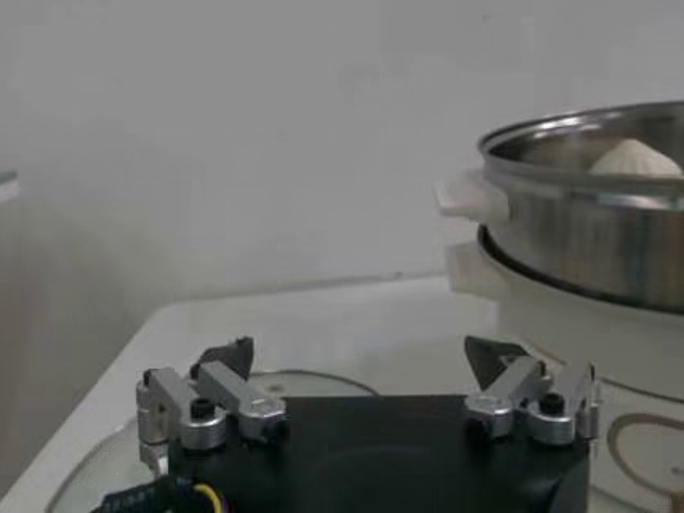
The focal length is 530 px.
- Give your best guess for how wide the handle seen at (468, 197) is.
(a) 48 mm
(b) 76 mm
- (a)
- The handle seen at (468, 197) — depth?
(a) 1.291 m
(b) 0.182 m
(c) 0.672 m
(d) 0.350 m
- (d)
